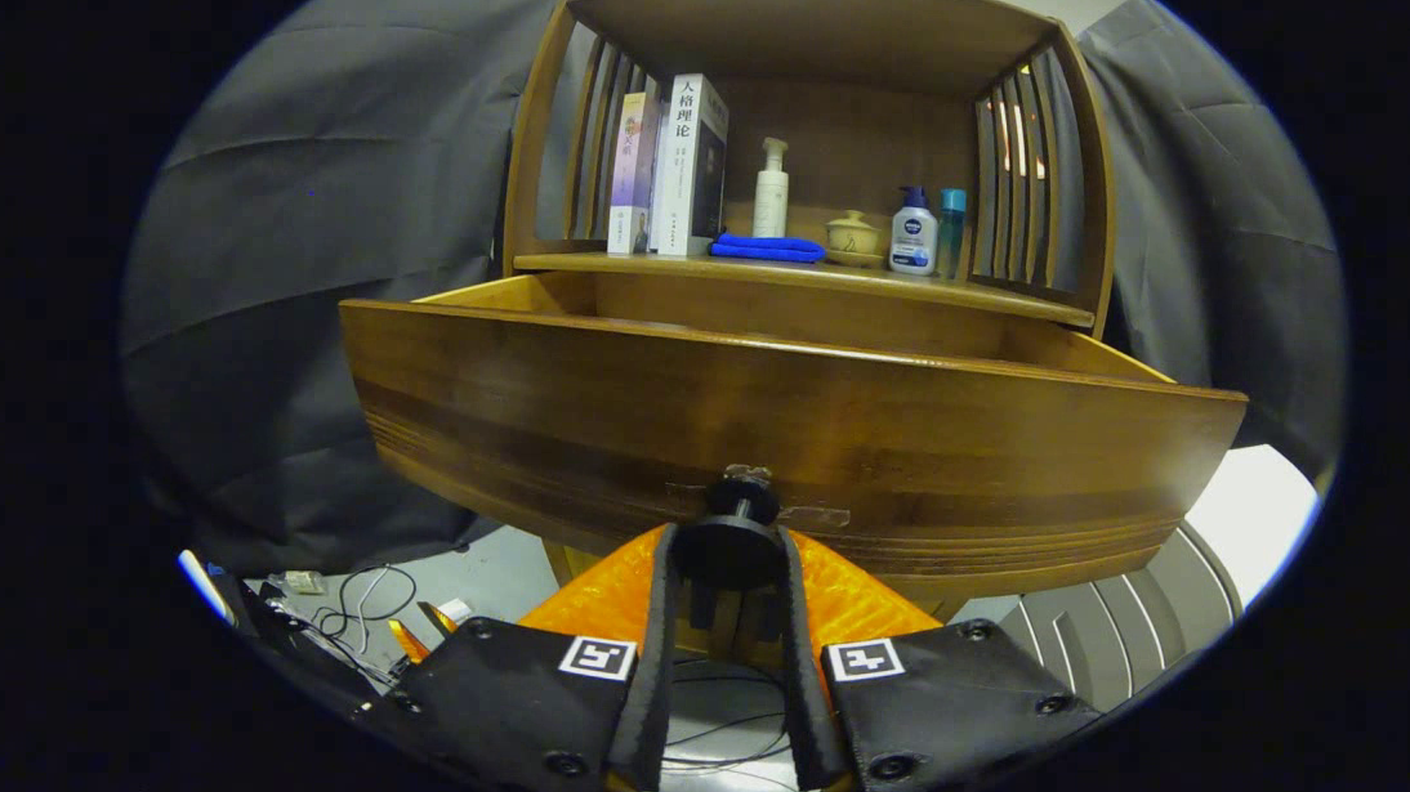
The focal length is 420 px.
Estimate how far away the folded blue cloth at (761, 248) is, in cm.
50.4
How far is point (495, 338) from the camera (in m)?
0.160
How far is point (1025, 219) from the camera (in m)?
0.381
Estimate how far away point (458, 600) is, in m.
0.621
